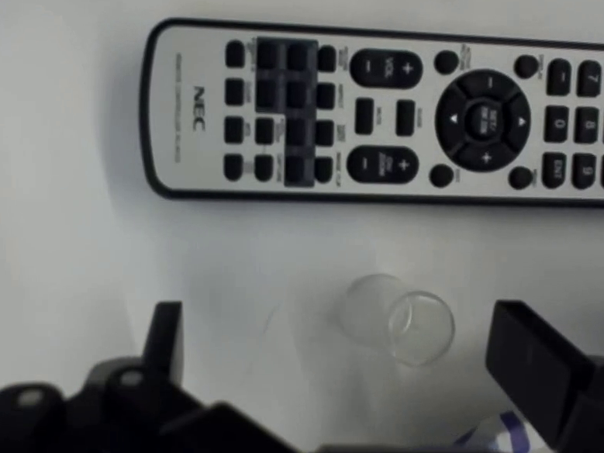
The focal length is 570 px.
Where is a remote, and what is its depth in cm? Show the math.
Location: (295, 113)
Edges: (428, 202), (431, 34)
Apparent size = sqrt((431 - 428)^2 + (202 - 34)^2) = 168 px
Real size: about 5.1 cm
Distance from the camera = focal length * real size / apparent size = 570 * 5.1 / 168 = 17.3 cm
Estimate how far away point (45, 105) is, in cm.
17.9
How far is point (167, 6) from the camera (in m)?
0.181
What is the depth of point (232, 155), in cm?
16.9
